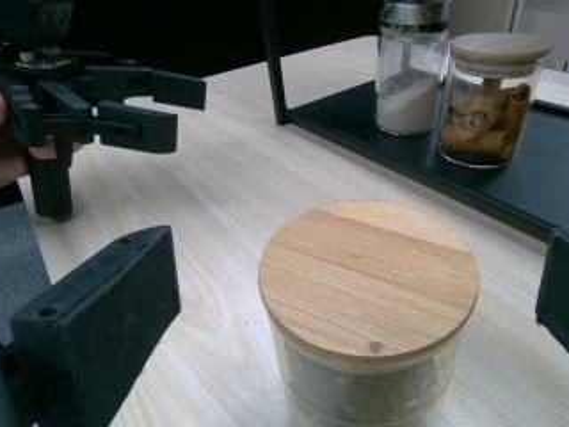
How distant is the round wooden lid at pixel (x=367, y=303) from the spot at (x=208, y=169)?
30.5 centimetres.
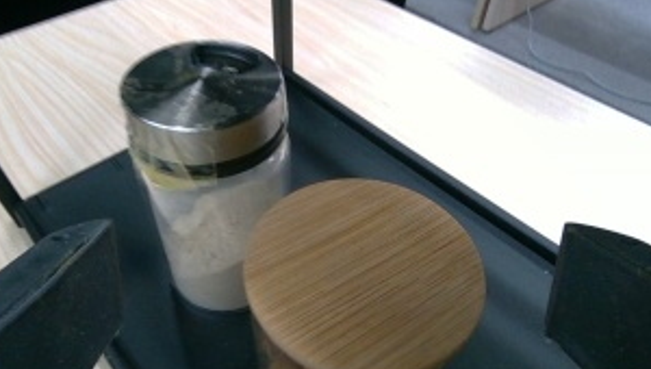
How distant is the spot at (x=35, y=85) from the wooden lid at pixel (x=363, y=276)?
43.4 centimetres.
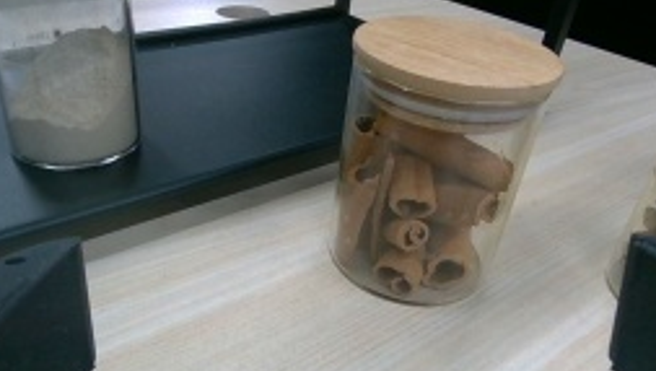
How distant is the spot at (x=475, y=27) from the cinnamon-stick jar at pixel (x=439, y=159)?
6.2 centimetres.
